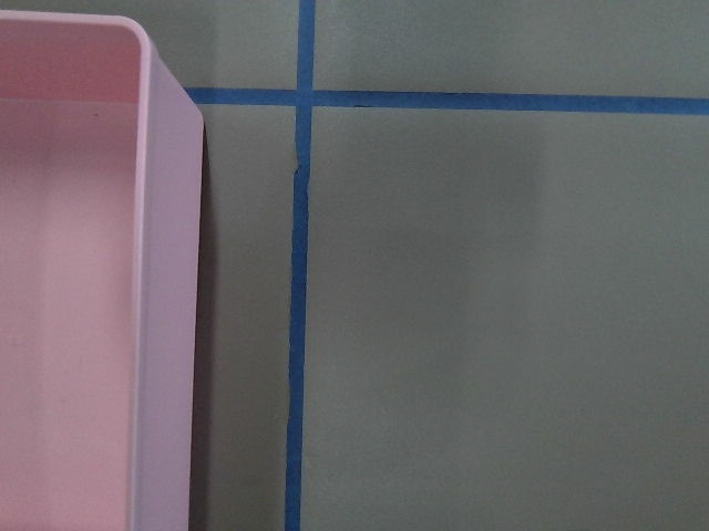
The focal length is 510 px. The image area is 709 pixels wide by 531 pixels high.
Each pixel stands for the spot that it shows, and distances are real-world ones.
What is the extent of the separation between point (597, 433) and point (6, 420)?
15.07 inches

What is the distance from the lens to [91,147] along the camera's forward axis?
0.327 metres

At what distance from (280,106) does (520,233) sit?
173 millimetres

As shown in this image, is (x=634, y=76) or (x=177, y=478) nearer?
(x=177, y=478)

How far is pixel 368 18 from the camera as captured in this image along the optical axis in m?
0.325

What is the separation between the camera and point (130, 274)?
0.328m

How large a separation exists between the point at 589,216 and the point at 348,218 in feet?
0.503

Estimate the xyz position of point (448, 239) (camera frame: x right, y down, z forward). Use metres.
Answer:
(0.059, -0.016, 0.327)

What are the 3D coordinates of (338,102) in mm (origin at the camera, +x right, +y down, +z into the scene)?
(-11, -103, 327)

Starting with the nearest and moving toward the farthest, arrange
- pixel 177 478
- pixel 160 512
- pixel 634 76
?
pixel 160 512 < pixel 177 478 < pixel 634 76

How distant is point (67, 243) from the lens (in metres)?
0.329

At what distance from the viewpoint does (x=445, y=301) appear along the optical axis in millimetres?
328

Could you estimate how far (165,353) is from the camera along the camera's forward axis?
0.869 feet

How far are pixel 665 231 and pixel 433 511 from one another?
232 mm

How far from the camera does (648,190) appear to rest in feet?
1.064

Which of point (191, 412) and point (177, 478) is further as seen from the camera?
point (191, 412)

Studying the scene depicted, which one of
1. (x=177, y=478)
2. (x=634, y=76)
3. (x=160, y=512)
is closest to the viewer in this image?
(x=160, y=512)

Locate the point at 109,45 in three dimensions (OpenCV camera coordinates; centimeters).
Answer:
(-11.9, -10.5, 24.6)

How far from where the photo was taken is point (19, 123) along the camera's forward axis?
1.076ft

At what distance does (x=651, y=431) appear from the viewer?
0.327 m

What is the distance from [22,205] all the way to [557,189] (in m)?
0.343

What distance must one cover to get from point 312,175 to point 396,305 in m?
0.099

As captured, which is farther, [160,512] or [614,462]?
[614,462]
